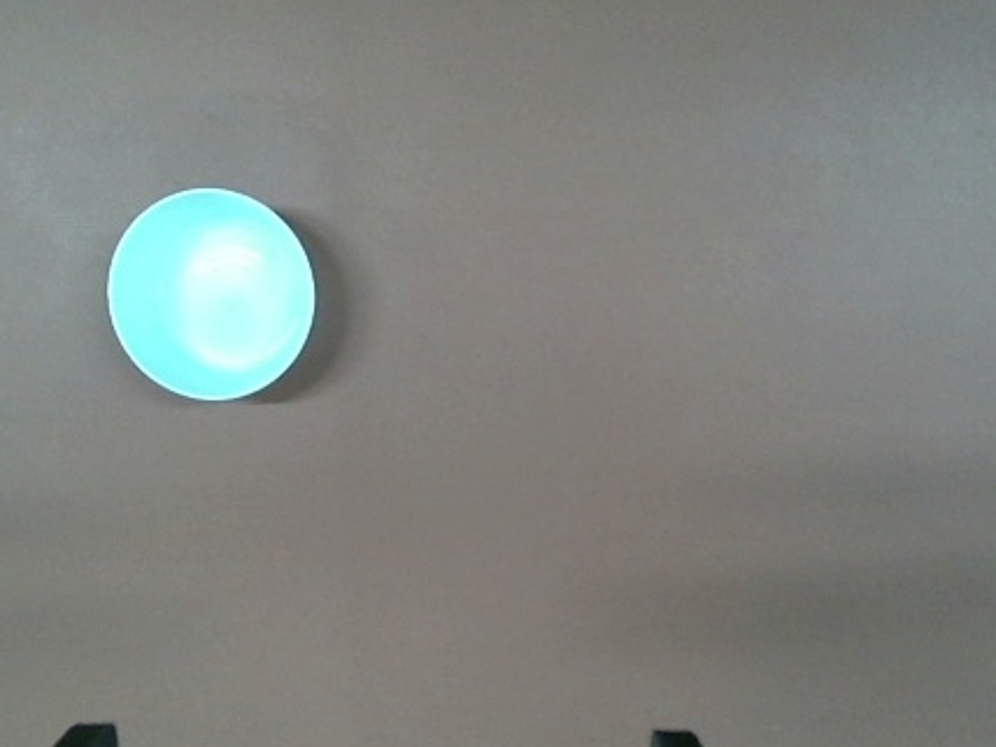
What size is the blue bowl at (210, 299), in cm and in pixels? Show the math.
Actual size ~ 12.2 cm
Edges: (212, 189), (212, 401)
Apparent size = 401 - 189 = 212 px
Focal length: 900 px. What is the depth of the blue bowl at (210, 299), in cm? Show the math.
Depth = focal length * actual size / apparent size = 900 * 12.2 / 212 = 51.8 cm
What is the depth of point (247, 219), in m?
0.524
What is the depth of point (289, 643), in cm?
58.1
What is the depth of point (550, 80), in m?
0.530
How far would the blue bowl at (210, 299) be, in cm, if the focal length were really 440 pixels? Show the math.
Depth = focal length * actual size / apparent size = 440 * 12.2 / 212 = 25.3 cm
